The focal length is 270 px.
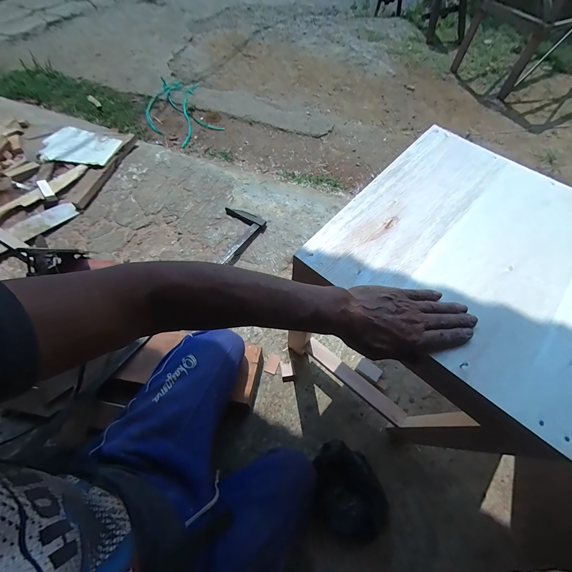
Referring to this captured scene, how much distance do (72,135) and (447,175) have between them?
4.815 ft

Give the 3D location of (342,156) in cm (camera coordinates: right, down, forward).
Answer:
(29.2, -66.9, 141.2)

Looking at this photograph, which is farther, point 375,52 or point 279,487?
point 375,52

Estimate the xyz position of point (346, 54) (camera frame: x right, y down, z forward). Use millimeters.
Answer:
(461, -1777, 2101)

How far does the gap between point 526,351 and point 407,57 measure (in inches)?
101.94

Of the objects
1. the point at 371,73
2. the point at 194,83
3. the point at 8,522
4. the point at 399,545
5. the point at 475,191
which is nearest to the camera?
the point at 8,522

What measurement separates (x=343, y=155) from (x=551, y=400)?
1358 millimetres

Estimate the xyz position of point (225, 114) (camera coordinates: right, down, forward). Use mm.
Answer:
(-341, -969, 1545)

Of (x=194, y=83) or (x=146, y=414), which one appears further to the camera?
(x=194, y=83)

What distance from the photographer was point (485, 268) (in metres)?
0.408

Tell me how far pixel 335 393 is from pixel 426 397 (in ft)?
0.832

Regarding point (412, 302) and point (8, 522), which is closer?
point (8, 522)

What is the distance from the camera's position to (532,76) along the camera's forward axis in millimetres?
1897

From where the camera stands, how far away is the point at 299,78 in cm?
194.9

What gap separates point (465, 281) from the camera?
0.397 m

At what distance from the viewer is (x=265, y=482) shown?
544 mm

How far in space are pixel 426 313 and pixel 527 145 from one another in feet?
6.159

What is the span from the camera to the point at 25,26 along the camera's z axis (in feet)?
5.815

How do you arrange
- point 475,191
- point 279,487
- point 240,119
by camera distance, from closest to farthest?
point 475,191 < point 279,487 < point 240,119

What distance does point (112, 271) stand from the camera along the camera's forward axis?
265mm

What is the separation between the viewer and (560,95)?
5.868 feet

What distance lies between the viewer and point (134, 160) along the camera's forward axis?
1170 millimetres

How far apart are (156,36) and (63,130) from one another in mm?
1206
